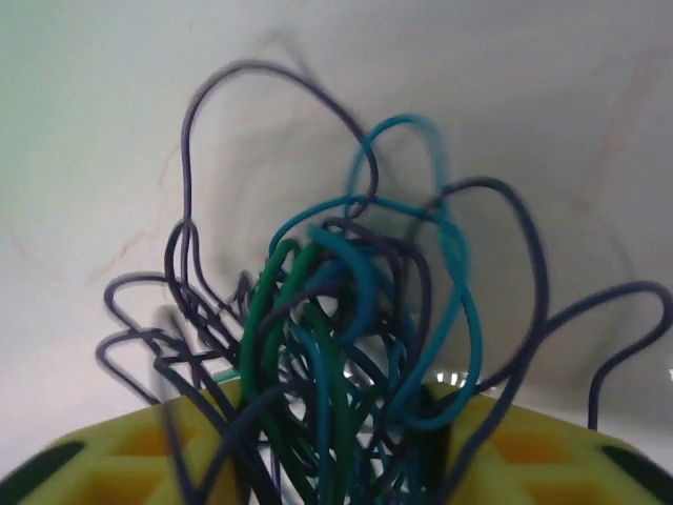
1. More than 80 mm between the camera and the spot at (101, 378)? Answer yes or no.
Yes
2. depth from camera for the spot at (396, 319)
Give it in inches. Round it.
4 in
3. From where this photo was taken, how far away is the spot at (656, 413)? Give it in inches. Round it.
4 in
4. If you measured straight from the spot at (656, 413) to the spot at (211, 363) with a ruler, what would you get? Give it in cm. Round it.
12 cm
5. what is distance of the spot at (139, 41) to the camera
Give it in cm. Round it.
12 cm
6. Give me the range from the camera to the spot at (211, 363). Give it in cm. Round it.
14 cm
